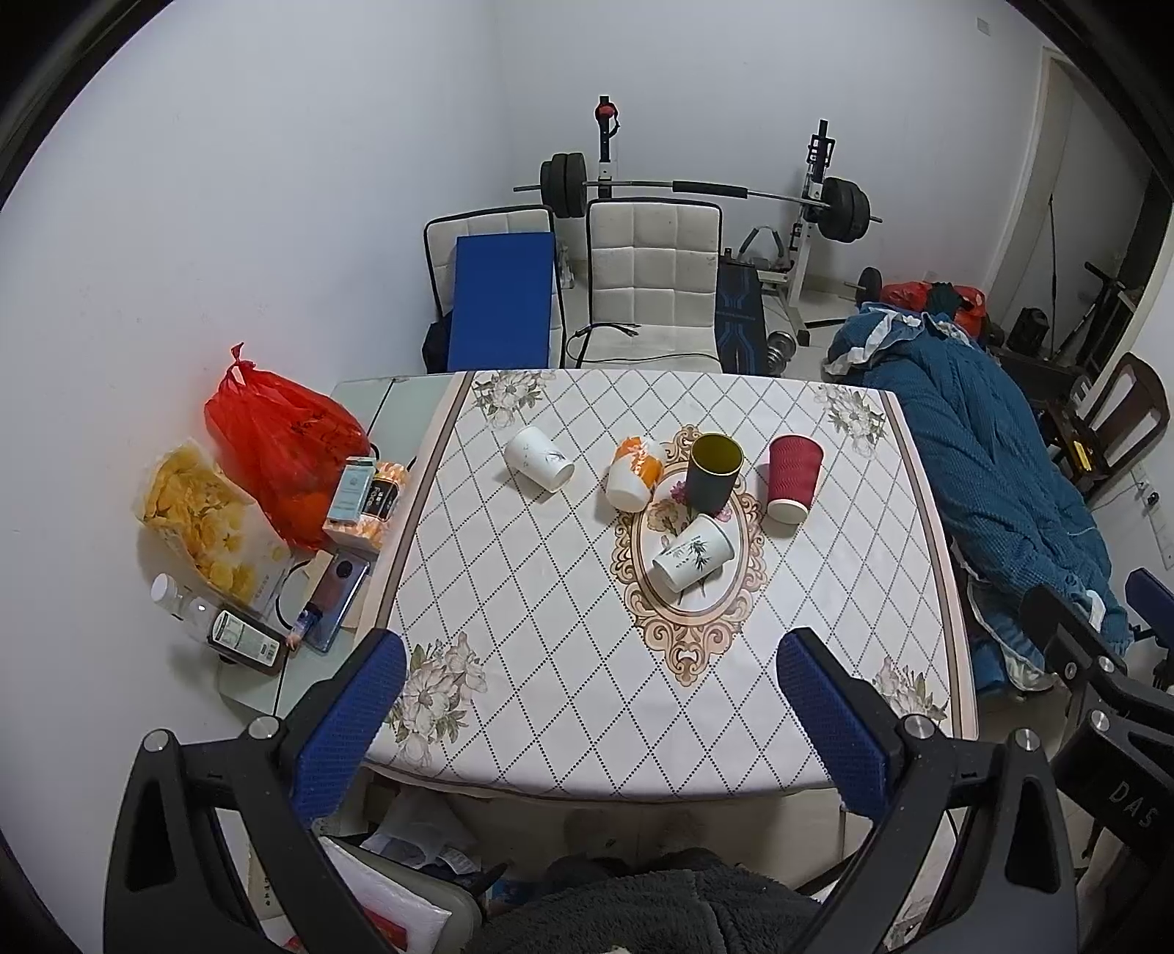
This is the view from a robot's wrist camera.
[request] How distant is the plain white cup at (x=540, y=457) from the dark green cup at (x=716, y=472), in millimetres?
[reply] Approx. 251 millimeters.
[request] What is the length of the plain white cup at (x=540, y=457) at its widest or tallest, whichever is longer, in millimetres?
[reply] Approx. 103 millimeters.
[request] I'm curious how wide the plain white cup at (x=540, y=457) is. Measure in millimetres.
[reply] Approx. 64 millimeters.
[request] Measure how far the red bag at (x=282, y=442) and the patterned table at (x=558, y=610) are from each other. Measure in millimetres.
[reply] Approx. 489 millimeters.
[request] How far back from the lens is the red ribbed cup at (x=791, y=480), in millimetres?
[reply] Approx. 590 millimeters.
